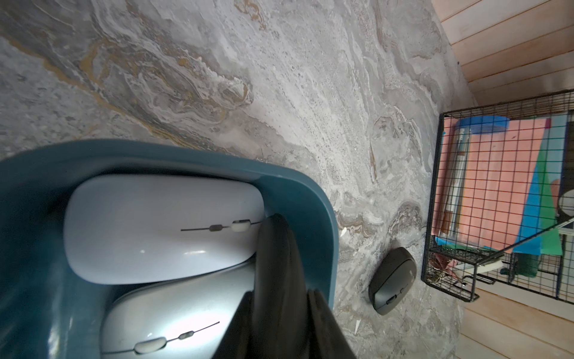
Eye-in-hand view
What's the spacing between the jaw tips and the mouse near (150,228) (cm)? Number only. 7.8
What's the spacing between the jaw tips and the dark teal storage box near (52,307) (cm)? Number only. 12.0
